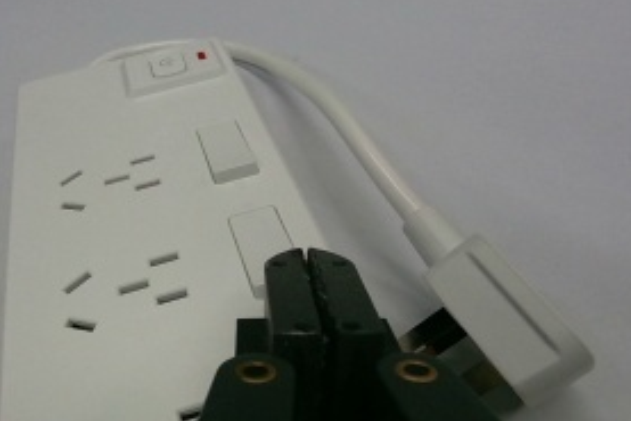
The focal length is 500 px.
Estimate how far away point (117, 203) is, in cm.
14.5
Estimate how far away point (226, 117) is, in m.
0.167
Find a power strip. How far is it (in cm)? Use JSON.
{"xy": [110, 283], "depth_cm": 12.6}
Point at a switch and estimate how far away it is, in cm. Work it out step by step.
Location: (263, 249)
Edge pixels: (240, 258), (289, 241)
Span in the image = √((289 - 240)² + (258 - 241)²) = 52 px
True span ≈ 1.4 cm
Distance from the camera = focal length × true span / span in the image = 500 × 1.4 / 52 = 13.5 cm
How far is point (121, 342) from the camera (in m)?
0.115
